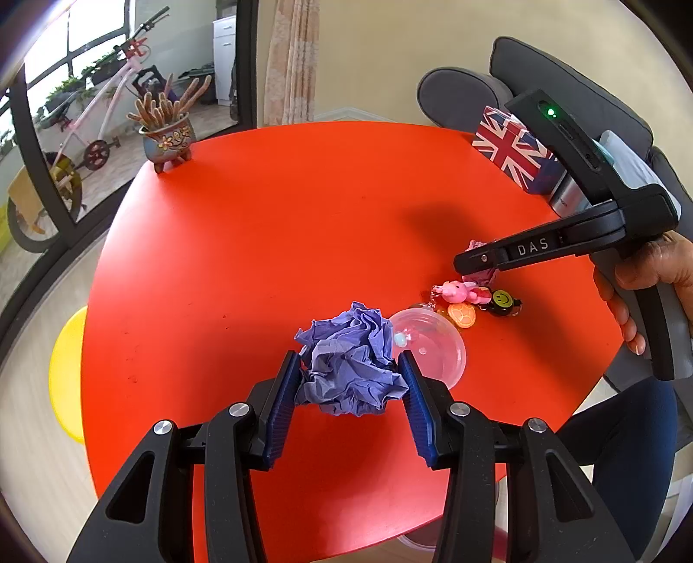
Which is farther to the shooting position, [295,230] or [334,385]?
[295,230]

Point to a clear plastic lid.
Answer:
(438, 347)

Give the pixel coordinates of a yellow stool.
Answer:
(65, 373)

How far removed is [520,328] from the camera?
0.679ft

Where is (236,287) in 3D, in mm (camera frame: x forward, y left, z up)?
(197, 89, 5)

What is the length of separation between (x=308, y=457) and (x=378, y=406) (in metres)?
0.08

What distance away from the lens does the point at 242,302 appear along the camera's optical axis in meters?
0.19

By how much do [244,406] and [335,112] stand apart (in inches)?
75.02

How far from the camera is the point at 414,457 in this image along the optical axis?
14.3cm

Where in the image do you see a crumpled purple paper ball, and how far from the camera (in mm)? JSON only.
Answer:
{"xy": [351, 368], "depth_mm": 101}

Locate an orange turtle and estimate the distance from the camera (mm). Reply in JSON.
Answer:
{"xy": [462, 315], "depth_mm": 194}

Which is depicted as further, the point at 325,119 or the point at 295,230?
the point at 325,119

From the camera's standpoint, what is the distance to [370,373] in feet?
0.33

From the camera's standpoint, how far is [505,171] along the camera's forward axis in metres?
0.39

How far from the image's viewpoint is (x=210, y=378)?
0.15m

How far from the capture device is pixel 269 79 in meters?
0.93

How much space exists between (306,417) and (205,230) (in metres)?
0.19

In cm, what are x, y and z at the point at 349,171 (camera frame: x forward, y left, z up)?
(30.6, 0.1, 15.2)

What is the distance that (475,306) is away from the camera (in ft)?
0.70

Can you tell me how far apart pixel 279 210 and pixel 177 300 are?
0.13m

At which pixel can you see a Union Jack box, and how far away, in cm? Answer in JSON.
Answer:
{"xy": [516, 152], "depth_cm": 34.9}

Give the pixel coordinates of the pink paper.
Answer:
(477,247)

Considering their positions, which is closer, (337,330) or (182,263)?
(337,330)
